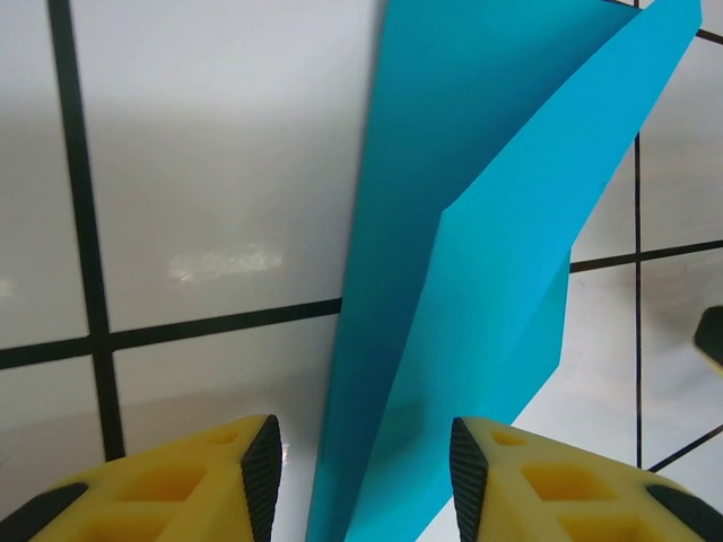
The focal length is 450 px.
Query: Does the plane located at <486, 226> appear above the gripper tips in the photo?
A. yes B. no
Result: A. yes
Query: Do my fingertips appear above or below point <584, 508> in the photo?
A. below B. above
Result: B. above
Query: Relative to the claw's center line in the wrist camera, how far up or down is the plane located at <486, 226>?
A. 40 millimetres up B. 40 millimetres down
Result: A. 40 millimetres up
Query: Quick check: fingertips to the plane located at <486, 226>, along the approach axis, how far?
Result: 19 millimetres
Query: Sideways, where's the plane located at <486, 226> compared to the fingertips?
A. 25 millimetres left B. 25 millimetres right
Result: B. 25 millimetres right
